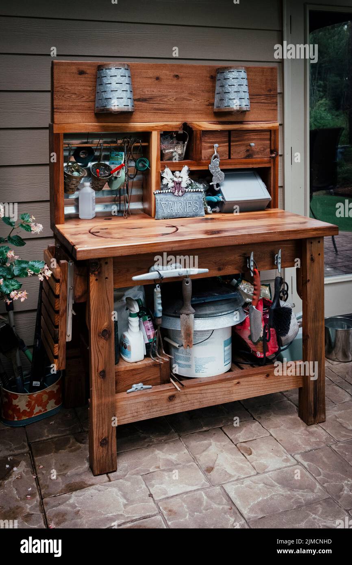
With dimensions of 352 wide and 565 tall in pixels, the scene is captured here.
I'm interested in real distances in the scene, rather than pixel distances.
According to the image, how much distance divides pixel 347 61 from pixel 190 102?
4.93 ft

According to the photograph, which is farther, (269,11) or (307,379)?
(269,11)

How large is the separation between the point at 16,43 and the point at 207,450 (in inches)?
89.1

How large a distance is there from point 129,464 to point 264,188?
1602 millimetres

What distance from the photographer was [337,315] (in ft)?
13.1

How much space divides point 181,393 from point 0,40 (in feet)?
6.53

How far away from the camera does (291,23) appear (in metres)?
3.37

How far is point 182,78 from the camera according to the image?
108 inches

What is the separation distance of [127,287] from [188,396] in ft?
1.94

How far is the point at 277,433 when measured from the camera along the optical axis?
2697 mm

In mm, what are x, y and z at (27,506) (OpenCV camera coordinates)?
(-601, 906, 2197)

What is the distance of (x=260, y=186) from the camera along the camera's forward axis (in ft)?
9.81

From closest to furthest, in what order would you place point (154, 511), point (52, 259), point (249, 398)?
point (154, 511) → point (52, 259) → point (249, 398)

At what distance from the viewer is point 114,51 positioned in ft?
9.82

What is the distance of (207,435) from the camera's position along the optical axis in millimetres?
2699

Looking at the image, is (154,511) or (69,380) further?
(69,380)

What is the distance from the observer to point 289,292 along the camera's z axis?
3742mm

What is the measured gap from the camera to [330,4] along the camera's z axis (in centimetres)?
347

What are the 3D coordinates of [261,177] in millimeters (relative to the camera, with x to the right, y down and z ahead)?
(488, -599, 3082)

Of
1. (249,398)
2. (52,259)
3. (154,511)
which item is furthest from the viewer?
(249,398)

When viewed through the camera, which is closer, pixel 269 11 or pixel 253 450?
pixel 253 450

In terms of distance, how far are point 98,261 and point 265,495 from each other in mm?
1180

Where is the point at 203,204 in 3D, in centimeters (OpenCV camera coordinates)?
(14, -41, 284)
